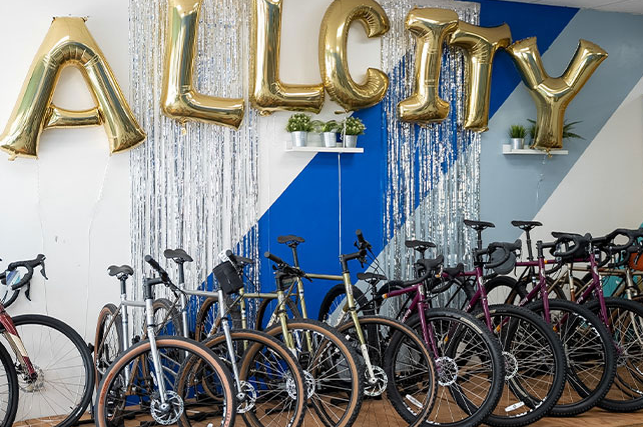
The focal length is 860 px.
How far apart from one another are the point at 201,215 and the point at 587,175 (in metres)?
3.00

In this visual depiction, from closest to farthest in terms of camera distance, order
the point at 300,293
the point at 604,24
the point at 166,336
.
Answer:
the point at 166,336 < the point at 300,293 < the point at 604,24

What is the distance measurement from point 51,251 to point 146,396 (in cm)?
100

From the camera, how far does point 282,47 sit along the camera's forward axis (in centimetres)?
524

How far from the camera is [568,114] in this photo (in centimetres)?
631

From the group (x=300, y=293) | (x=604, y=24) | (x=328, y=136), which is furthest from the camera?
(x=604, y=24)

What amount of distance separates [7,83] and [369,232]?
235cm

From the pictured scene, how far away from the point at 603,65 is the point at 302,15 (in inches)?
97.4

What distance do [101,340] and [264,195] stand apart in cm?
130

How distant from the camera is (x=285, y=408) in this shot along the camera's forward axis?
4.31 m

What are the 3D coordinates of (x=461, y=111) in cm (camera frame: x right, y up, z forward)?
(95, 69, 585)

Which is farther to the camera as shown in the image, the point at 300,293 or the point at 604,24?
the point at 604,24

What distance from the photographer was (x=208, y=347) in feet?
12.7

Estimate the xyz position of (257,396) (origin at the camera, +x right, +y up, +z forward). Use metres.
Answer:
(-0.30, -0.88, 4.11)

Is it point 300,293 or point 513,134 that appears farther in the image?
point 513,134

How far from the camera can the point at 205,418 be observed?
430cm

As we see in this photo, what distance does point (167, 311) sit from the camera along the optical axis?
15.0ft

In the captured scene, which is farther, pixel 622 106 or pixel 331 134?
pixel 622 106

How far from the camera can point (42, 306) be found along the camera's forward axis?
469 centimetres

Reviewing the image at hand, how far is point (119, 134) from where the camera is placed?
184 inches

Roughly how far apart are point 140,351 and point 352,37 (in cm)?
266

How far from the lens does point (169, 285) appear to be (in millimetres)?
3985

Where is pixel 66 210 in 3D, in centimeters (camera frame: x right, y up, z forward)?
(-140, 2, 472)
